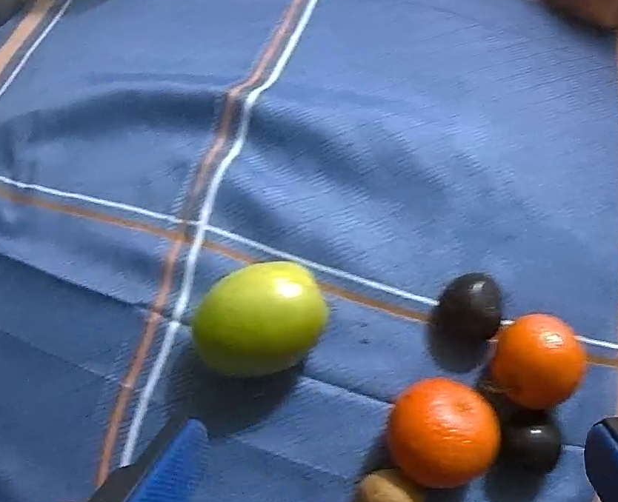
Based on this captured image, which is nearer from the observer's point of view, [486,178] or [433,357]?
[433,357]

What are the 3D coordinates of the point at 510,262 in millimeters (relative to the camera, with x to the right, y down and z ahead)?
(86, 4, 181)

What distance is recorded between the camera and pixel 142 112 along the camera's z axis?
225 millimetres

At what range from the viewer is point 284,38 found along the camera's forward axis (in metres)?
0.240

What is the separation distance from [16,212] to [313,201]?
166mm

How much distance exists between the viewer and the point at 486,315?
0.161 metres

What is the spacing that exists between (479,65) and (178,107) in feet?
0.529

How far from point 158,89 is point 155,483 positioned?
20.3 cm

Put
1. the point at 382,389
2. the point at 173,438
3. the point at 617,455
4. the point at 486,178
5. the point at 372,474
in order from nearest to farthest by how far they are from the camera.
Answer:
1. the point at 617,455
2. the point at 173,438
3. the point at 372,474
4. the point at 382,389
5. the point at 486,178

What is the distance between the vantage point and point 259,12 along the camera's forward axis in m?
0.251

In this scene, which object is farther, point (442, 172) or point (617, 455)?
point (442, 172)

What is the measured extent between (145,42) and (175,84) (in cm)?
5.6

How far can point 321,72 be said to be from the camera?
227 millimetres

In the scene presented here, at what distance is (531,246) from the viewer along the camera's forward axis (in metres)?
0.181

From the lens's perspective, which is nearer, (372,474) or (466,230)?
(372,474)

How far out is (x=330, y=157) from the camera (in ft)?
0.673

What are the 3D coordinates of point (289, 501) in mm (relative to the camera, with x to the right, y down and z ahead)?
(-11, 96, 157)

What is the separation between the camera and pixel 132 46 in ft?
0.823

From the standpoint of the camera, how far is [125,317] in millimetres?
188

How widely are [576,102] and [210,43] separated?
209 mm

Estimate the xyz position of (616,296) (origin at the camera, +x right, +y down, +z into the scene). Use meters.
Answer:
(0.137, 0.019, 0.169)

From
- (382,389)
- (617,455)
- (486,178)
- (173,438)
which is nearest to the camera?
(617,455)

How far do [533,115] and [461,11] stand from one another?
8.8 cm
